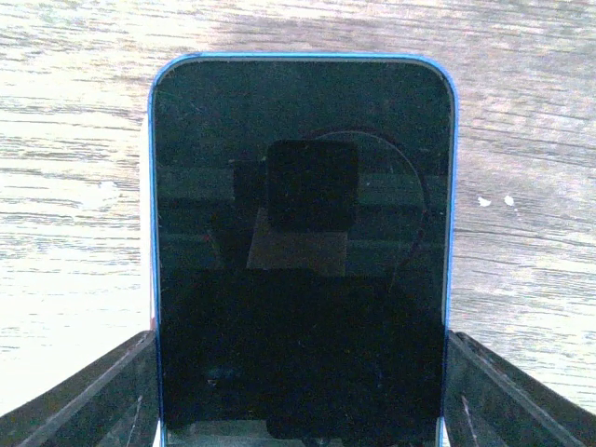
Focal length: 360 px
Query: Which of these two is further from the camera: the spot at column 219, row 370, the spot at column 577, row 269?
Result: The spot at column 577, row 269.
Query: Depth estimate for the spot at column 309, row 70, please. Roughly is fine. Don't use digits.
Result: Eighty-two millimetres.
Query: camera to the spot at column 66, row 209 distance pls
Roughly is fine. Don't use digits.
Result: One hundred six millimetres.
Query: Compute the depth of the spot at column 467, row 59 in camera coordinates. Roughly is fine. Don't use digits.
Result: One hundred eleven millimetres.
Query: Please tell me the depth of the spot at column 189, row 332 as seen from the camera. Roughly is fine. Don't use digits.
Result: Eighty-six millimetres.
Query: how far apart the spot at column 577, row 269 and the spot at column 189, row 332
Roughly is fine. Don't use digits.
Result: One hundred twenty-three millimetres.
